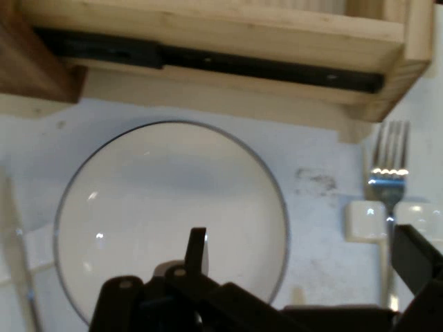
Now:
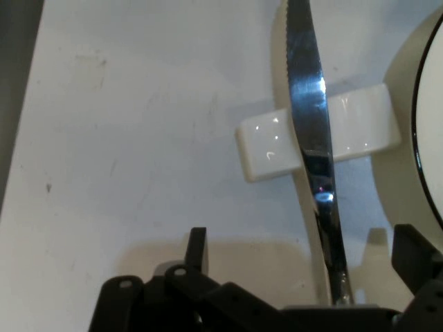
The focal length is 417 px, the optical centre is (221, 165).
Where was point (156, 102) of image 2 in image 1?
out of view
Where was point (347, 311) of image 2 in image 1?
on the gripper
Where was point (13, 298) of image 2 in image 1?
out of view
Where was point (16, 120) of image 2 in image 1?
out of view
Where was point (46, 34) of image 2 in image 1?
out of view
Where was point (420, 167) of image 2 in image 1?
[59, 273]
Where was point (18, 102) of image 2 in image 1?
out of view
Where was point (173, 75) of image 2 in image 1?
out of view
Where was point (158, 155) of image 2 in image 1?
out of view
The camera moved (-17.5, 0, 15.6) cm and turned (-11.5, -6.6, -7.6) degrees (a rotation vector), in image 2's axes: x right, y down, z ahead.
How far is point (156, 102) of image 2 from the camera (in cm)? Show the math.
In image 1: out of view, so can't triangulate
Depth ≈ 23.5 cm
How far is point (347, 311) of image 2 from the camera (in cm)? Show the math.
In image 1: it moves with the camera, so can't triangulate
Depth ≈ 10.4 cm
